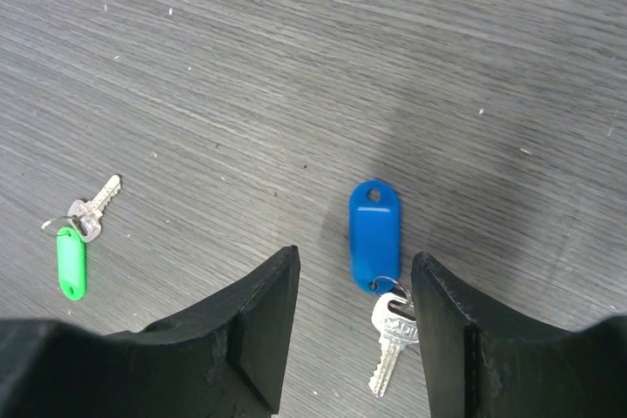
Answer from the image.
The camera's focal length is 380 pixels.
Which side edge of the image, right or left, would the green-headed key @ <69, 243> reach if pushed sideways along the longest route out? Answer: right
In image coordinates where x increases rightward, what sign, positive or negative, does the horizontal displacement from the blue-tagged key @ <374, 209> to the green-headed key @ <69, 243> have? Answer: negative
